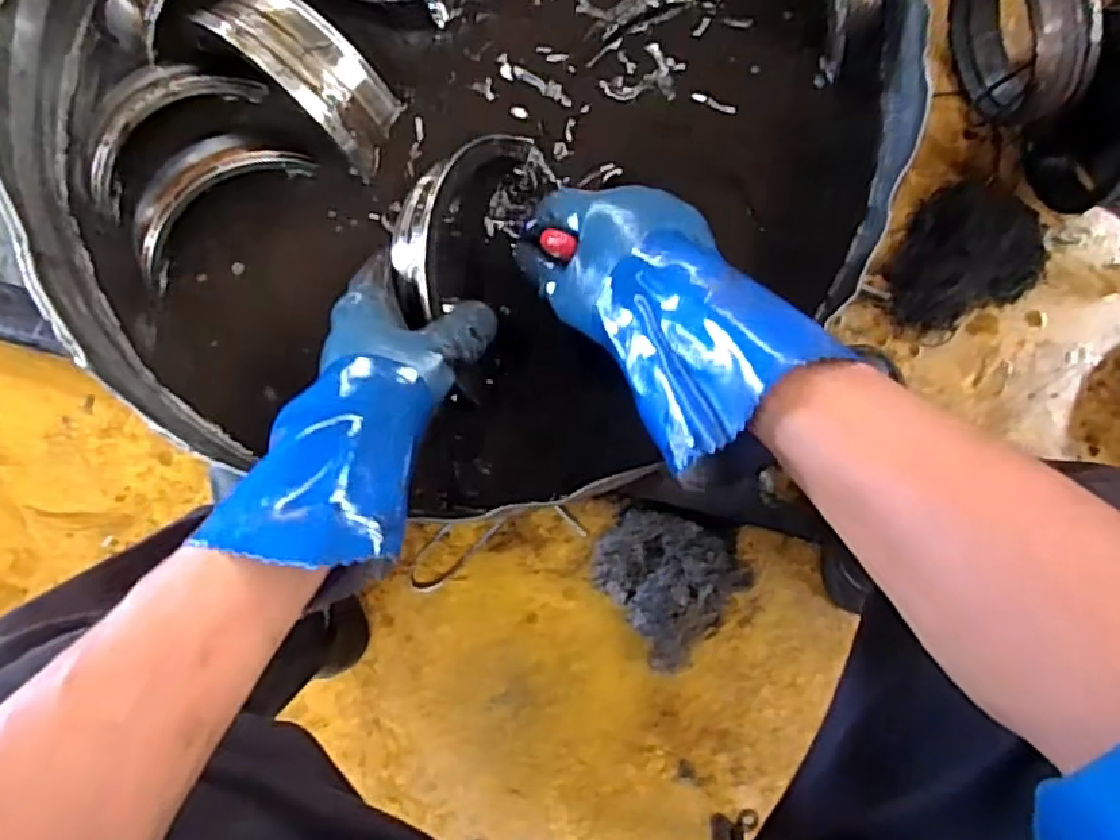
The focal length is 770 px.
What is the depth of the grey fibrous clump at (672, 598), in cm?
80.3
